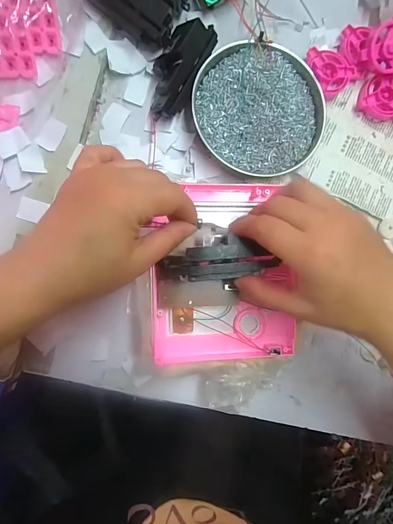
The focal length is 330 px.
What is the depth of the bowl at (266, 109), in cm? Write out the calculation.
Endpoints: (258, 40), (258, 178)
Physical size ≈ 14.4 cm
Size in pixels = 178 - 40 = 138 px
Distance = focal length * physical size / size in pixels = 330 * 14.4 / 138 = 34.4 cm
